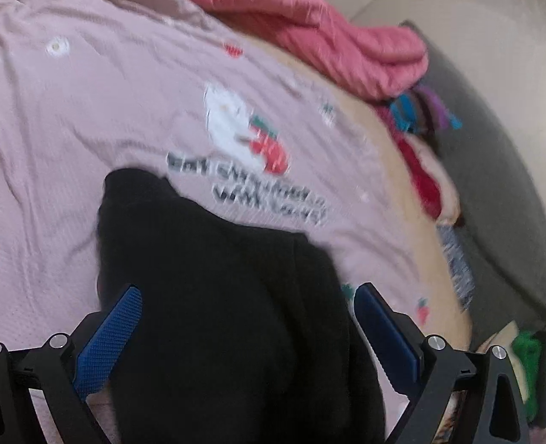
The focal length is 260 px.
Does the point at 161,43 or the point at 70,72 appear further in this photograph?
the point at 161,43

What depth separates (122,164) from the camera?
0.709ft

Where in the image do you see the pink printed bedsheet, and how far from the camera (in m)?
[34, 148], 0.151 m

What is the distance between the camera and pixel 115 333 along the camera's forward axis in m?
0.077

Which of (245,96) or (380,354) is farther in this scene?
(245,96)

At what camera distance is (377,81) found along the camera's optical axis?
97.9 centimetres

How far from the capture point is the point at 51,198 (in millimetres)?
159

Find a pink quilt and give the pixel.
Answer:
(323, 25)

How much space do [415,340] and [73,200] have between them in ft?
0.798

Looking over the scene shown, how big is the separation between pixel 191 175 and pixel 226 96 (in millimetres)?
176

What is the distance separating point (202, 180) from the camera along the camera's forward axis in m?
0.275

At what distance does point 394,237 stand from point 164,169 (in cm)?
46.6

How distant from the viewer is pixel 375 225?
0.488 metres

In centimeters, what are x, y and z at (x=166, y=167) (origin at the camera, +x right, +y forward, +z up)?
(-10.8, 24.9, 5.6)

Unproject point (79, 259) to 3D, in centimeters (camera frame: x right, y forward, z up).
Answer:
(-15.0, 16.3, -3.0)

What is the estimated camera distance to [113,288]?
5.79 inches

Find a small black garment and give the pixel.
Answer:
[230,310]

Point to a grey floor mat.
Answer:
(501,207)

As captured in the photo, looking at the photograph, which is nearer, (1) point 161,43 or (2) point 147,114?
(2) point 147,114

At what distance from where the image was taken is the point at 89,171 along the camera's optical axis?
0.623 ft

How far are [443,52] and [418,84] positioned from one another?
71.7 centimetres
